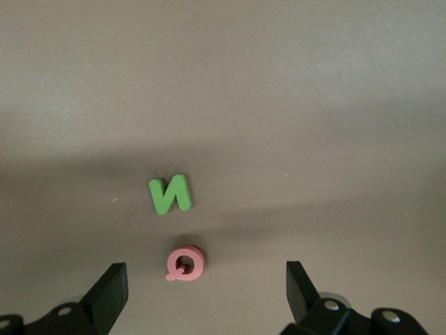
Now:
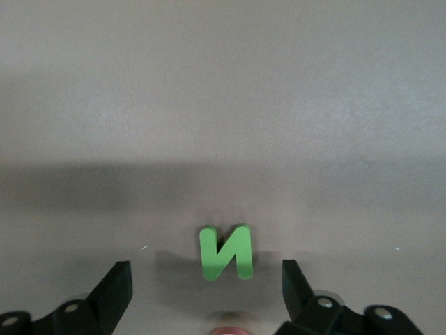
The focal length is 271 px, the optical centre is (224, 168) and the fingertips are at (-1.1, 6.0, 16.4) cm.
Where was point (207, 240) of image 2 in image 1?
[155, 187]
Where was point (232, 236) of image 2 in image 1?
[171, 182]
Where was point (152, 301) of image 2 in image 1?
[126, 236]
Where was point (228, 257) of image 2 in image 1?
[171, 197]
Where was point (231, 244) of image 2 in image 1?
[171, 188]
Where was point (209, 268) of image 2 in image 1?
[159, 206]
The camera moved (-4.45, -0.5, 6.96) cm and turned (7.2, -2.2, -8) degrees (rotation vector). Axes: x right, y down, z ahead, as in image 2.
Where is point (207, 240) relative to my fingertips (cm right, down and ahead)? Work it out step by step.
In image 1: (155, 187)
Lens distortion: small
With the camera's turn undone = (155, 187) rotated by (-7.2, 2.2, 8) degrees = (161, 212)
Disparity in x = 161 - 207 = -46 px
Pixels from centre = 161 - 224 = -63 px
Depth = (focal length * move right - pixels from centre * move ahead) / disparity = (271 * (-4.45) - (-63) * 6.96) / (-46) = (-1205.95 - (-438.48)) / (-46) = -767.47 / (-46) = 16.7 cm
Right of the camera = (x - centre x) * depth / focal length = (207 - 224) * 16.7 / 271 = -1.0 cm
Down from the camera = (y - centre y) * depth / focal length = (240 - 168) * 16.7 / 271 = 4.4 cm
Offset = (right, down, depth) - fingertips = (-1.0, 4.4, 16.7) - (-1.1, 6.0, 16.4) = (0.1, -1.6, 0.3) cm
Would closing now pinch that exact spot? maybe
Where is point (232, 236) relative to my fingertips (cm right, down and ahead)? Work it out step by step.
In image 1: (171, 182)
Lens distortion: small
With the camera's turn undone = (171, 182) rotated by (-7.2, 2.2, 8) degrees = (177, 209)
Disparity in x = 177 - 232 = -55 px
Pixels from centre = 177 - 224 = -47 px
Depth = (focal length * move right - pixels from centre * move ahead) / disparity = (271 * (-4.45) - (-47) * 6.96) / (-55) = (-1205.95 - (-327.12)) / (-55) = -878.83 / (-55) = 16.0 cm
Right of the camera = (x - centre x) * depth / focal length = (232 - 224) * 16.0 / 271 = 0.5 cm
Down from the camera = (y - centre y) * depth / focal length = (236 - 168) * 16.0 / 271 = 4.0 cm
Offset = (right, down, depth) - fingertips = (0.5, 4.0, 16.0) - (-1.1, 6.0, 16.4) = (1.6, -2.0, -0.4) cm
Would closing now pinch that exact spot? no
